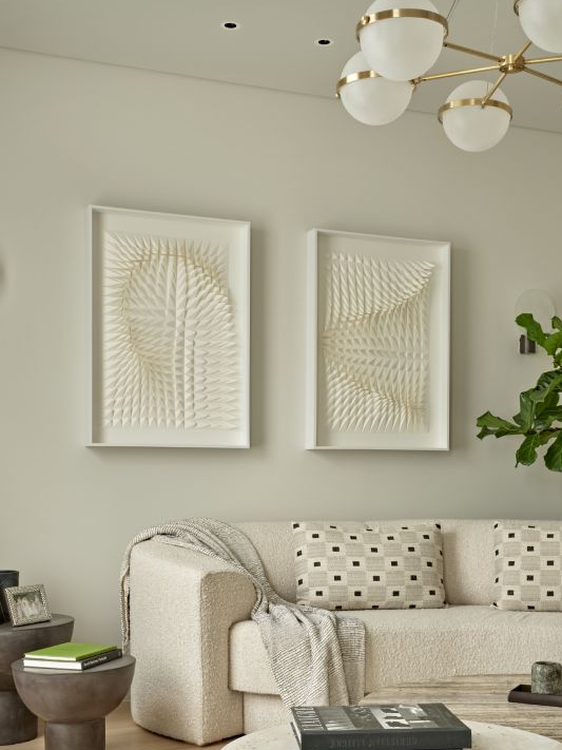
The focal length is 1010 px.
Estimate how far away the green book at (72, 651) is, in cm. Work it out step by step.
Opposite edges: (25, 654), (121, 654)
Physical size ≈ 31.5 cm
Size in pixels = 121 - 25 = 96 px
Depth = focal length · physical size / size in pixels = 1010 · 31.5 / 96 = 331.4 cm
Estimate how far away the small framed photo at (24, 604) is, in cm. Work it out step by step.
Opposite edges: (5, 609), (47, 602)
Physical size ≈ 15.7 cm
Size in pixels = √((47 - 5)² + (609 - 602)²) = 43 px
Depth = focal length · physical size / size in pixels = 1010 · 15.7 / 43 = 368.8 cm
